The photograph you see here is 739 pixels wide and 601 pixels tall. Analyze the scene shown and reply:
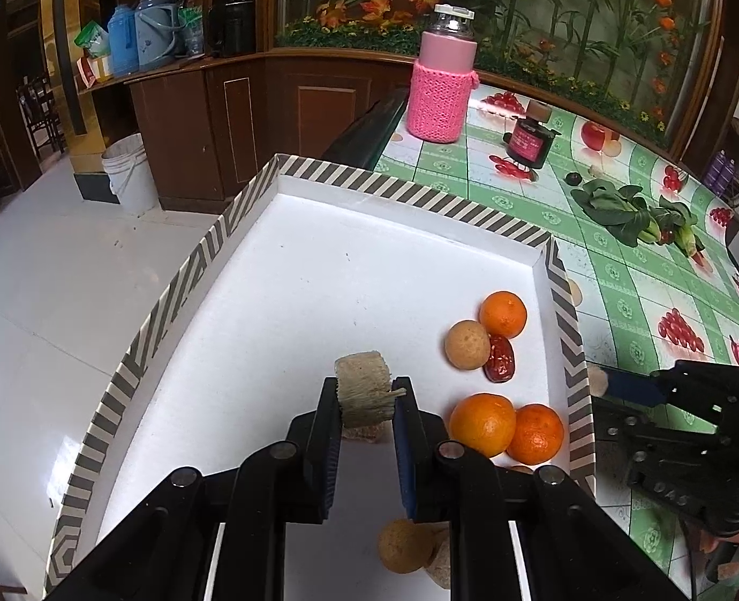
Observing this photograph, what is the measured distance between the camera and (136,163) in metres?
1.213

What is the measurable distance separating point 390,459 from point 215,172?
4.714ft

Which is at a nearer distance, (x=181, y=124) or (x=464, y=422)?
(x=464, y=422)

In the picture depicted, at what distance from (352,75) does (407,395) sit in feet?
4.125

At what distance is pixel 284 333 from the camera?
0.584ft

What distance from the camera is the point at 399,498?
0.439 feet

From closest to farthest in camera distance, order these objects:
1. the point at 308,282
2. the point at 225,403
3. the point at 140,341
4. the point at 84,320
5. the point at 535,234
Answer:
the point at 140,341 < the point at 225,403 < the point at 308,282 < the point at 535,234 < the point at 84,320

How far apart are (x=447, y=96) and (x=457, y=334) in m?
0.315

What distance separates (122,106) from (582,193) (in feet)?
6.597

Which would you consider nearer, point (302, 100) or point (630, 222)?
point (630, 222)

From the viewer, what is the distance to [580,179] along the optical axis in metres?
0.370

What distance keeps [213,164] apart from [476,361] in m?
1.405

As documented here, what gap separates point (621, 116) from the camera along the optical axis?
0.916 m

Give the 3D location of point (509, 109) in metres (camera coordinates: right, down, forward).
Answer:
(0.241, -0.327, 0.462)

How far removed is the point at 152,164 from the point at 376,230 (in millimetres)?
1544

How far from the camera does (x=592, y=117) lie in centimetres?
91.1

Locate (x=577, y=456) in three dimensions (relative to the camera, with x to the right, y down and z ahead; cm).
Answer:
(10.8, 8.1, 13.2)

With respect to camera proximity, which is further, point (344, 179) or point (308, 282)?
point (344, 179)

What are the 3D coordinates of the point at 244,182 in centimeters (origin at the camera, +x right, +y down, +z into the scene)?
(-57.2, -54.5, 137.6)

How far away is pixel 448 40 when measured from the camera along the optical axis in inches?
11.18

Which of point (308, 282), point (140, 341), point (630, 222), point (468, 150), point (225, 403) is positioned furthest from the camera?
point (468, 150)

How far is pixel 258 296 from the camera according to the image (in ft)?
0.620

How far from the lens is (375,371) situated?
0.113 m
